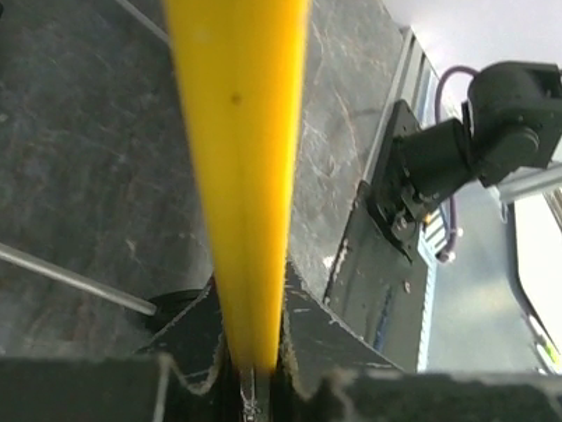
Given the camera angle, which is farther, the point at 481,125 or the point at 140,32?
the point at 481,125

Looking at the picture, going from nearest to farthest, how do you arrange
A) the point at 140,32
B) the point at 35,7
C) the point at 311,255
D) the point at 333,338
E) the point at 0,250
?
1. the point at 333,338
2. the point at 0,250
3. the point at 35,7
4. the point at 140,32
5. the point at 311,255

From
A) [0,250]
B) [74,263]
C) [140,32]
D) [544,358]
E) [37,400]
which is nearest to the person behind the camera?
[37,400]

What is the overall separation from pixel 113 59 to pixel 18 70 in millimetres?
56

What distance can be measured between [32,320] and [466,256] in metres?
0.524

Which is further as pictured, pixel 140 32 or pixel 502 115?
pixel 502 115

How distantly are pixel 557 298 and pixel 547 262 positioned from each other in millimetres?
63

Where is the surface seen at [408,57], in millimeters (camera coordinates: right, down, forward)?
(165, -198, 706)

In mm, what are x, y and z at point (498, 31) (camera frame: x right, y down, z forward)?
(294, -243, 737)

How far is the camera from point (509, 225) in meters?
0.845

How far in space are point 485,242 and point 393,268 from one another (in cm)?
31.3

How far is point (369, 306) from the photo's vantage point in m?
0.400

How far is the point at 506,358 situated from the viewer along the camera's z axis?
2.046 ft

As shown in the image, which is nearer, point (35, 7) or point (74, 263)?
point (74, 263)

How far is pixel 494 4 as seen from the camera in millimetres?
712

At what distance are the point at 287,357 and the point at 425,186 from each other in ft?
1.449

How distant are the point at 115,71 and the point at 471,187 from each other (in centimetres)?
58.5

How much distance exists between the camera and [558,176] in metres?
0.826

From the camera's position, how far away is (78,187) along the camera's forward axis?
0.227 m

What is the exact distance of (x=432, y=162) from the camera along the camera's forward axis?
0.489m

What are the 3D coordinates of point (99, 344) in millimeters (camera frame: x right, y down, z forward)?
(-70, 52, 212)

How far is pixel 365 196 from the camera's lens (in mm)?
454

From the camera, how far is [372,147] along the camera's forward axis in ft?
1.654
